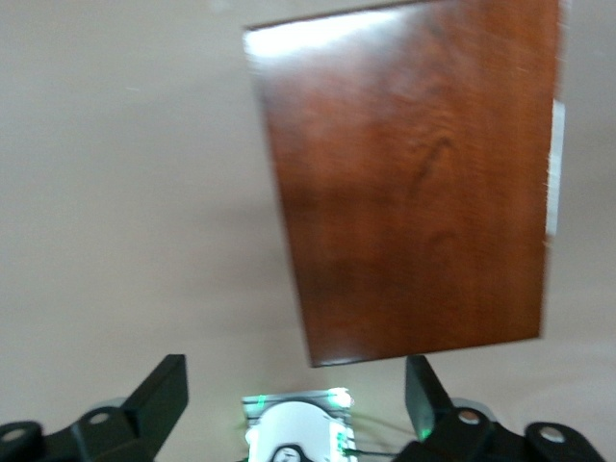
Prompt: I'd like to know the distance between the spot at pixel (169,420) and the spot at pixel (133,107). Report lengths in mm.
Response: 492 millimetres.

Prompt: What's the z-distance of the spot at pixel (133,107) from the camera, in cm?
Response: 51.4 centimetres.

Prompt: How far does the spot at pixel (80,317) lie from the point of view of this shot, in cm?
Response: 63.2 centimetres.

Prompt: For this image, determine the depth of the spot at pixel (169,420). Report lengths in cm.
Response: 13.5 centimetres.

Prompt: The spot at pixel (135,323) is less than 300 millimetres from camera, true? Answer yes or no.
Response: No.

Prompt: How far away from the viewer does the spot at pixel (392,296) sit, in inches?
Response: 15.2 inches.

